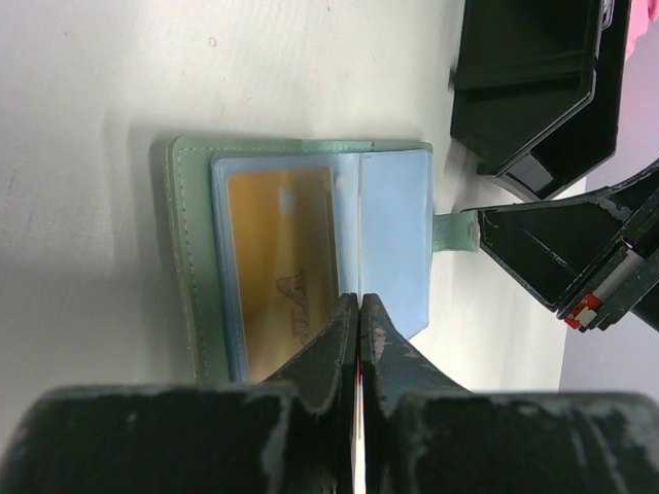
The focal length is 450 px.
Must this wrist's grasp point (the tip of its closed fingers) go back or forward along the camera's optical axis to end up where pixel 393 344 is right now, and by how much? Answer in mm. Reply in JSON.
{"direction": "back", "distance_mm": 52}

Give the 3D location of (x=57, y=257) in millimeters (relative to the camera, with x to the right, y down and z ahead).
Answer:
(-63, 3, 109)

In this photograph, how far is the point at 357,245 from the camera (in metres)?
0.189

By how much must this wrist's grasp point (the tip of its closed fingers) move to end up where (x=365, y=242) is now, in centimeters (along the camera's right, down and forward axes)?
(0.5, -2.1, 4.4)

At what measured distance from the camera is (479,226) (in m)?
0.255

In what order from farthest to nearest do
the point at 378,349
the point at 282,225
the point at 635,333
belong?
the point at 635,333
the point at 282,225
the point at 378,349

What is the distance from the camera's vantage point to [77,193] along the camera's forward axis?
0.363ft

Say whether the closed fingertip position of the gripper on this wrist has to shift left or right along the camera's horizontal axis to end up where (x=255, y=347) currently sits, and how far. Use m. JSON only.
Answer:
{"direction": "left", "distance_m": 0.034}

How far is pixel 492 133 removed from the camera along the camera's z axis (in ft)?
0.799

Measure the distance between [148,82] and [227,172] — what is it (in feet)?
0.100

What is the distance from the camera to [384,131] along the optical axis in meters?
0.210

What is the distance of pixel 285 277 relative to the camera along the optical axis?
0.513 feet

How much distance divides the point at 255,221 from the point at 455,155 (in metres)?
0.172

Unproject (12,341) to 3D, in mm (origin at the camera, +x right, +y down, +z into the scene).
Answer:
(-70, 21, 103)

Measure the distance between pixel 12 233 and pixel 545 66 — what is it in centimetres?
23.6

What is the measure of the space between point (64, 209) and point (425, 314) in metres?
0.179

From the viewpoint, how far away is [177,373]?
0.135 m

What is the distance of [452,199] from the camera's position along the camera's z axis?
27.5 centimetres

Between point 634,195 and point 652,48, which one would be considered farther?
point 652,48

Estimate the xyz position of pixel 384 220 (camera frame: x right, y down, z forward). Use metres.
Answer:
(0.026, -0.012, 0.203)

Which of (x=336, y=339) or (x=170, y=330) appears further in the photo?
(x=170, y=330)

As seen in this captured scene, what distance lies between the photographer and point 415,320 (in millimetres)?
230

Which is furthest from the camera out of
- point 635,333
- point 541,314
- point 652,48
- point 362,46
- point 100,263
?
point 652,48

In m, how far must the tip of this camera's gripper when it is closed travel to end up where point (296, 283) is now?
0.026

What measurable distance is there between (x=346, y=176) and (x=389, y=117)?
0.170 ft

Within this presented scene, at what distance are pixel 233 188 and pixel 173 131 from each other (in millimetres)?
23
